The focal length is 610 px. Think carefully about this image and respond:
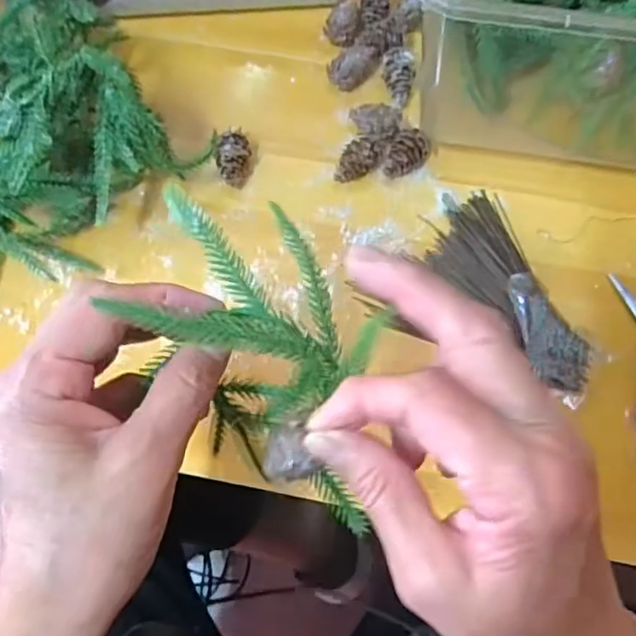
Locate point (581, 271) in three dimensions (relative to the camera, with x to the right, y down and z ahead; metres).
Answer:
(0.169, -0.030, 0.392)

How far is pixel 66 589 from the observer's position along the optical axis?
18.8cm

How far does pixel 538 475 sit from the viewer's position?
169 mm

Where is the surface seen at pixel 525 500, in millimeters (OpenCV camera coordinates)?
(57, 50, 168)

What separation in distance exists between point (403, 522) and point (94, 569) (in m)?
0.10

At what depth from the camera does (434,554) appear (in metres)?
0.18

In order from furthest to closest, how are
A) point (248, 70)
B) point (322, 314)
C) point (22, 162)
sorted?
point (248, 70), point (22, 162), point (322, 314)

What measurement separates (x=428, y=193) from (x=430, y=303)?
236mm

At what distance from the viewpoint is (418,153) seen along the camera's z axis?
39.8 cm

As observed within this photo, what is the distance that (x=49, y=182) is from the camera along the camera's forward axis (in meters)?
0.38

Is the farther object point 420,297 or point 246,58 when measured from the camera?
point 246,58

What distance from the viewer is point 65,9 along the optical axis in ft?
1.36

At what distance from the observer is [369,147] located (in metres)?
0.40

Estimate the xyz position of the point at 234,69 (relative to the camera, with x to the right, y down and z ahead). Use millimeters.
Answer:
(-60, -180, 445)

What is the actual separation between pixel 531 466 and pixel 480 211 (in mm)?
258

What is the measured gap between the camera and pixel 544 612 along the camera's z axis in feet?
0.57

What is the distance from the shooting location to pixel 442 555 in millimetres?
185

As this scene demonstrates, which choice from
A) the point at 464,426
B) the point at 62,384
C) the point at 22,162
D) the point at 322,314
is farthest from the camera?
the point at 22,162

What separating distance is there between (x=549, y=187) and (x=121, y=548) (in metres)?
0.38

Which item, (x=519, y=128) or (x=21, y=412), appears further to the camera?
(x=519, y=128)

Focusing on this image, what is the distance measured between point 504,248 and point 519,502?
0.24 meters

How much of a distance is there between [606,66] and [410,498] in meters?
0.33
